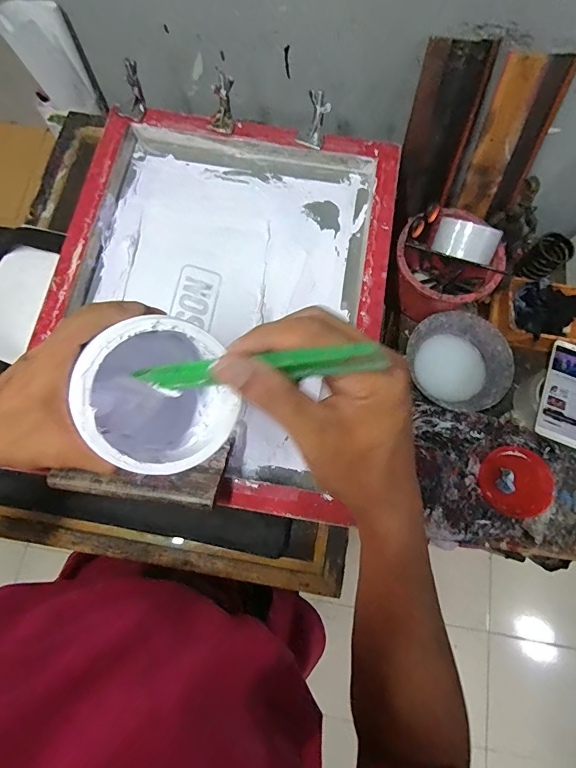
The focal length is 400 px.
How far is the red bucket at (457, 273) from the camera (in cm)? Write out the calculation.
Edge pixels: (446, 208), (446, 311)
Real span parallel to the image plane ~ 16.3 cm
Span in pixels = 311 - 208 = 103 px
Distance = focal length * real span / span in pixels = 400 * 16.3 / 103 = 63.3 cm
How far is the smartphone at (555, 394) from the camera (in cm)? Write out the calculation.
Edge pixels: (557, 339), (557, 442)
Real span parallel to the image plane ~ 15.4 cm
Span in pixels = 442 - 339 = 103 px
Distance = focal length * real span / span in pixels = 400 * 15.4 / 103 = 59.8 cm
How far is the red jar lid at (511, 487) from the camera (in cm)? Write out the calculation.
Edge pixels: (477, 483), (554, 483)
Real span parallel to the image plane ~ 11.7 cm
Span in pixels = 554 - 477 = 77 px
Distance = focal length * real span / span in pixels = 400 * 11.7 / 77 = 60.8 cm
